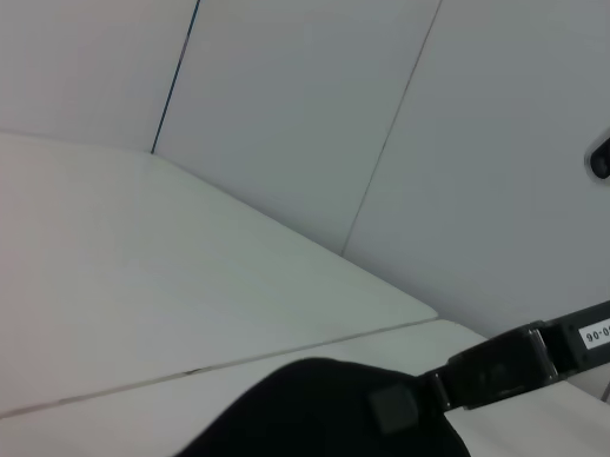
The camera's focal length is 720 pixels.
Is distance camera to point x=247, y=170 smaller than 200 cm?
Yes.
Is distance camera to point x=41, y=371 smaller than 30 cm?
No.
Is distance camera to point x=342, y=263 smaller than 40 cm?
No.
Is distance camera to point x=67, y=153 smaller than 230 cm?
Yes.
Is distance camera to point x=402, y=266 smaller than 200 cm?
Yes.
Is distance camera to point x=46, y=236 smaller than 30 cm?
No.
